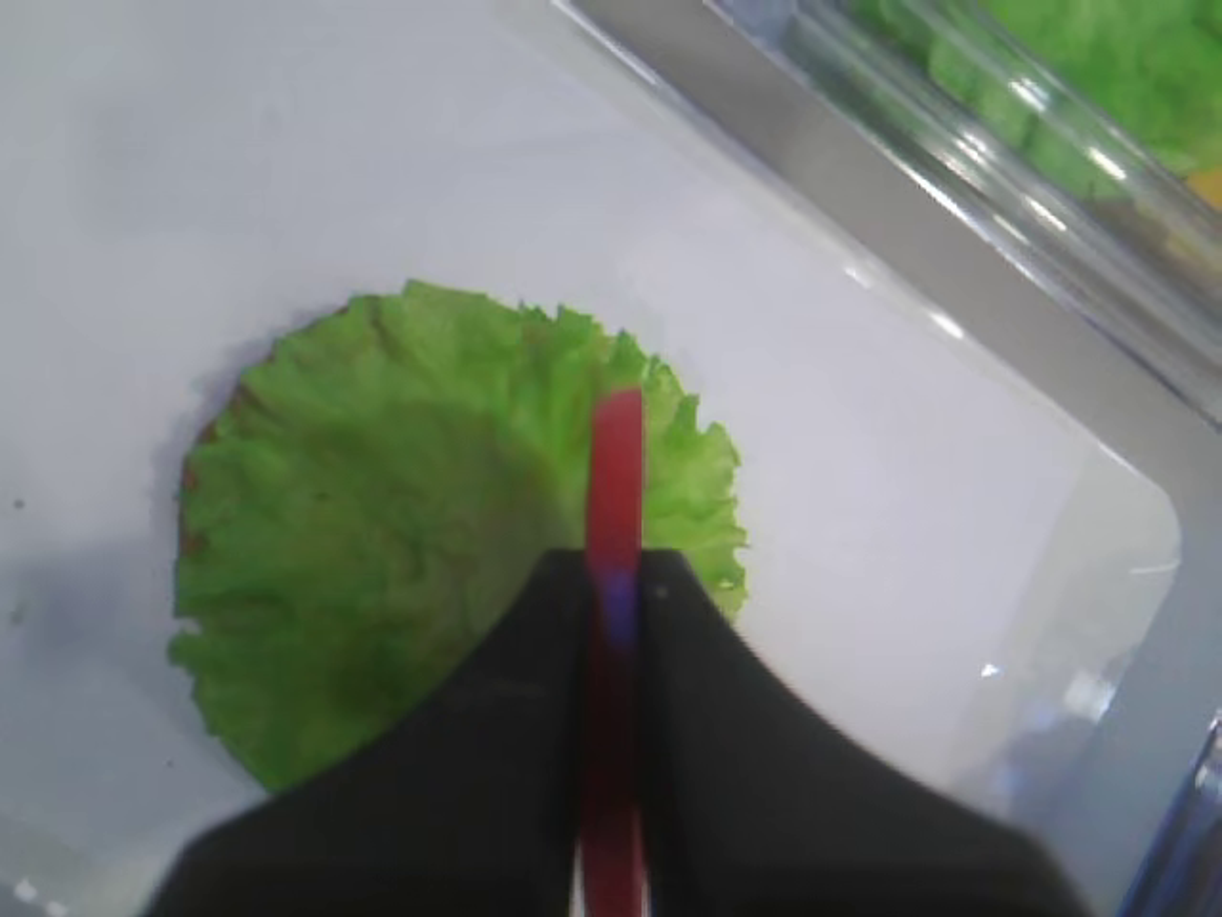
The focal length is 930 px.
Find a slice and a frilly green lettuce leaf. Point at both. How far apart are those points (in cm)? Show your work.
Slice: at (615, 495), depth ≈ 12.0 cm
Frilly green lettuce leaf: at (421, 535), depth ≈ 19.2 cm
Gap across the image ≈ 4.2 cm
Depth gap = 19.2 − 12.0 = 7.2 cm
Straight-line distance = √(gap across the image² + depth gap²) = √(4.2² + 7.2²) = 8.3 cm
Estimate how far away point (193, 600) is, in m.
0.179
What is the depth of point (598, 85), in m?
0.230
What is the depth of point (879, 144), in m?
0.221
